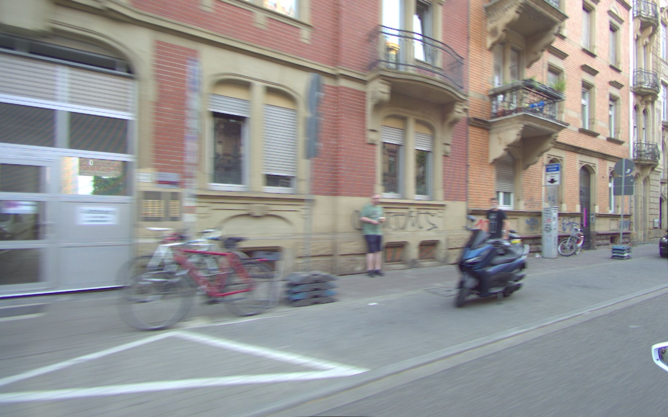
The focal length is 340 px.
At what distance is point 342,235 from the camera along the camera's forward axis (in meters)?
7.69

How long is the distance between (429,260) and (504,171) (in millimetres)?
4856

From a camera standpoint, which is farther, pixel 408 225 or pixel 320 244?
pixel 408 225

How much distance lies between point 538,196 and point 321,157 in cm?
914

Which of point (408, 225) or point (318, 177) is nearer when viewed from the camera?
point (318, 177)

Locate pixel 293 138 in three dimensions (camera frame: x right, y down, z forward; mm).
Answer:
(-932, -1515, 7416)

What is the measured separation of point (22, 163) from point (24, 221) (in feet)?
36.9

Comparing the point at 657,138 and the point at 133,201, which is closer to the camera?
the point at 133,201

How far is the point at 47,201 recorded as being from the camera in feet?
17.2

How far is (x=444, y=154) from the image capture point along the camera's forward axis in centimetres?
967

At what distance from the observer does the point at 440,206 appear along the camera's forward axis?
375 inches

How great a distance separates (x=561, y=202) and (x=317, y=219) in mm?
11339

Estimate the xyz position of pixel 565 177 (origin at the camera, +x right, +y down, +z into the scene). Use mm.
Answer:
(9357, -1305, 14001)

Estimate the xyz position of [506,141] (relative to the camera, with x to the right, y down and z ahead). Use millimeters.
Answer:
(5117, -2011, 10324)

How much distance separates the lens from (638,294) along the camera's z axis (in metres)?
6.47

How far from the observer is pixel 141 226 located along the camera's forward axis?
5.72 m

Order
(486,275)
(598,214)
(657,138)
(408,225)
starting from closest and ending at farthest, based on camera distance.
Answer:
(486,275)
(408,225)
(598,214)
(657,138)

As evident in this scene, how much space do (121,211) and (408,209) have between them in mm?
6271

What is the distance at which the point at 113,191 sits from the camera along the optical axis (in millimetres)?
5690

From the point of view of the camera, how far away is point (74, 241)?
213 inches

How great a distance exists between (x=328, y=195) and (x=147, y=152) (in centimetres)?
369

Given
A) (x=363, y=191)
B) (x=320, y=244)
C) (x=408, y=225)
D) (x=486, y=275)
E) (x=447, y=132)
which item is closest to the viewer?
(x=486, y=275)

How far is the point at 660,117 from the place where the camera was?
21.0m
